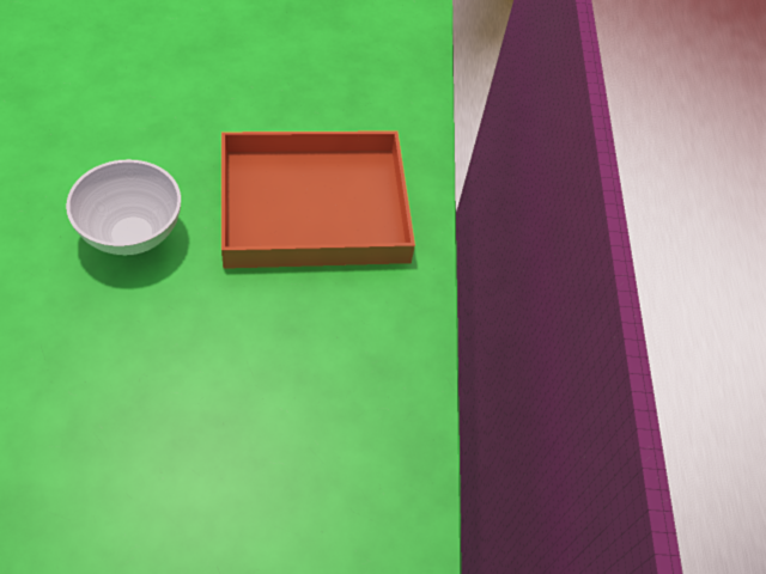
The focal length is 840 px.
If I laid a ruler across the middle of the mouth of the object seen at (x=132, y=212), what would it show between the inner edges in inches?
4.7
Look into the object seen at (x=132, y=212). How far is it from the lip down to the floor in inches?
2.4
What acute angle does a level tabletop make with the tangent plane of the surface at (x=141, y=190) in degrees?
54
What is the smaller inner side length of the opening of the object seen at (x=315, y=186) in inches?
7.0
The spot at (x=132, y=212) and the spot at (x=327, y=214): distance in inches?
9.4
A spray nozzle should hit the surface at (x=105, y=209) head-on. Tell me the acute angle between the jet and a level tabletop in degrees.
43
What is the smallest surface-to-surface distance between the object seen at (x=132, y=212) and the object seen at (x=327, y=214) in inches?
1.9
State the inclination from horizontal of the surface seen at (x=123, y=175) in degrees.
70
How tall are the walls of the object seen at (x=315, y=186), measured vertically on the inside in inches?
1.3
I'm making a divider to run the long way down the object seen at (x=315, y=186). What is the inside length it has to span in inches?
8.7
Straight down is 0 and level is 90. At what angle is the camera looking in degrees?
34
